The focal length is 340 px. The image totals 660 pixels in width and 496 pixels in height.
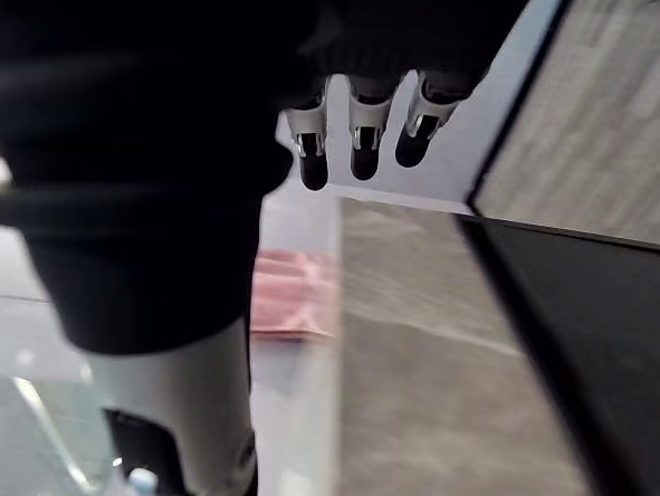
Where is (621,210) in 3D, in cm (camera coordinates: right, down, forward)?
(75.5, -9.6, 88.7)

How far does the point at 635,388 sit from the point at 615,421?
42 millimetres

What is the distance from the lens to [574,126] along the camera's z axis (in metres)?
1.09

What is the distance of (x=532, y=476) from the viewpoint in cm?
18.1

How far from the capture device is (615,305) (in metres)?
0.31

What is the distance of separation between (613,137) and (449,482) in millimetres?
1127

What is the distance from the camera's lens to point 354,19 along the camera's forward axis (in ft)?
0.21

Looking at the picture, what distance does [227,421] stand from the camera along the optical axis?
0.251 feet

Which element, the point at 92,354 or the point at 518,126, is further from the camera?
the point at 518,126

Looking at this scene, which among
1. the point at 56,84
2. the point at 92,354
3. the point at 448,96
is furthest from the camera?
the point at 448,96

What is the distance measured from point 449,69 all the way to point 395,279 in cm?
24.9

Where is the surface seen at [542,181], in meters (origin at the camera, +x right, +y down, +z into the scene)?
(0.745, -0.232, 1.208)

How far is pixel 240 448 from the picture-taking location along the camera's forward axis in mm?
84

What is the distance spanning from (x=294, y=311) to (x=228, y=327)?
804 mm

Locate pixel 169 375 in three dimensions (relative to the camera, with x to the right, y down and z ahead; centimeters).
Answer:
(-3.3, 2.6, 6.8)

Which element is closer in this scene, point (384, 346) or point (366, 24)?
point (366, 24)

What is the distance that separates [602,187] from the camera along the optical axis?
37.70 inches

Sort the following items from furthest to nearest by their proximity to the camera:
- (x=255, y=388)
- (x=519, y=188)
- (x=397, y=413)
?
(x=519, y=188) → (x=255, y=388) → (x=397, y=413)

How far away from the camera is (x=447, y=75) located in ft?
0.27

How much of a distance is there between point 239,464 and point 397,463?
0.13 meters

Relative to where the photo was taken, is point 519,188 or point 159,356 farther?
point 519,188

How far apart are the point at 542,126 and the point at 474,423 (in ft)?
4.45

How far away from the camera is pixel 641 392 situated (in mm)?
234
